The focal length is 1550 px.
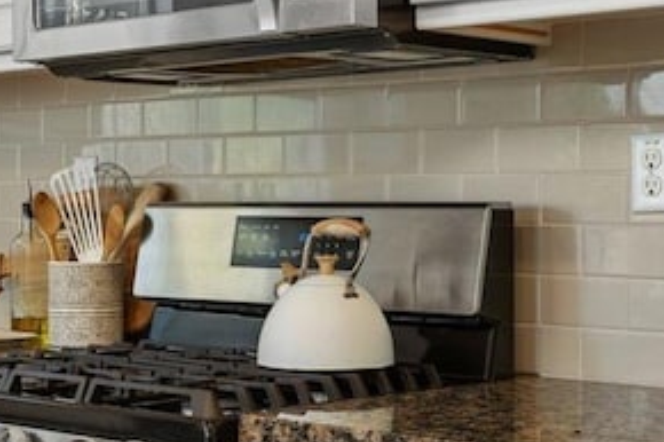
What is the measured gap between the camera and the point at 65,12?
2.46 m

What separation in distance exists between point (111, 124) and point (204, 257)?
0.48 m

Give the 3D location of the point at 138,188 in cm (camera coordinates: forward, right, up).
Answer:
(289, -36, 6)

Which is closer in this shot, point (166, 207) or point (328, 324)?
point (328, 324)

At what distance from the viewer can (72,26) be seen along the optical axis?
244 centimetres

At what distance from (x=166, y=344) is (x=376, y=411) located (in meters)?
0.81

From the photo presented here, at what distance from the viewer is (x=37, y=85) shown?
3115 mm

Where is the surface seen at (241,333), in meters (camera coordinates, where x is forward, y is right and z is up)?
(2.54, -0.15, -0.19)

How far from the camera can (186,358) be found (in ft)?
7.86

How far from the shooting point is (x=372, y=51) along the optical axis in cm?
217

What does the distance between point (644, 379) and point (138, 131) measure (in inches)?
45.4

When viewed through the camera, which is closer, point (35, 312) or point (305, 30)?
point (305, 30)

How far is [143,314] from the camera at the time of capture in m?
2.76

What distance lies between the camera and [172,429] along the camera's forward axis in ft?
6.19

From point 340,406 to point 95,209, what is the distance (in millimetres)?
954

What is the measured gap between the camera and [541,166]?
2327 mm

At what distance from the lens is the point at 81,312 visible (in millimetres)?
2663

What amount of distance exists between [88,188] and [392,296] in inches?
28.5

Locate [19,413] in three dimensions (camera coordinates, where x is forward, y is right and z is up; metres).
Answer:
(2.10, -0.43, -0.26)

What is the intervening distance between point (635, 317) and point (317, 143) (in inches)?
26.1

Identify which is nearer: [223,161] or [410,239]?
[410,239]
